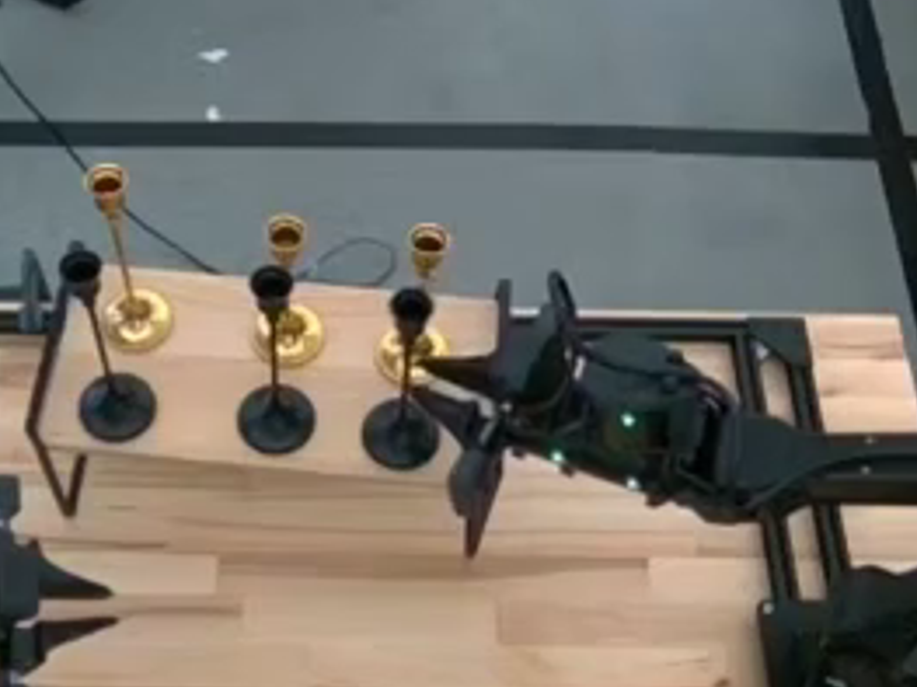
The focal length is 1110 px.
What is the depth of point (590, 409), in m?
0.823
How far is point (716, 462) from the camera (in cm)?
78.0
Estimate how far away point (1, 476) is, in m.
0.772
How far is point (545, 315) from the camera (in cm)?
87.0
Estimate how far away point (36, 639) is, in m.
0.758
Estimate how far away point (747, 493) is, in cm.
77.1
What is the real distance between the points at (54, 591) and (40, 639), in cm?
6.0
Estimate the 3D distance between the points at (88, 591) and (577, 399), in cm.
38.7
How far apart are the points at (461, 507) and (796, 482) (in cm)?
23.5
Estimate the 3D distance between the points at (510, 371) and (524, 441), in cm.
7.5
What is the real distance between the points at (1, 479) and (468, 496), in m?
0.336
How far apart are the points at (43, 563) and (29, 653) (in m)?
0.064
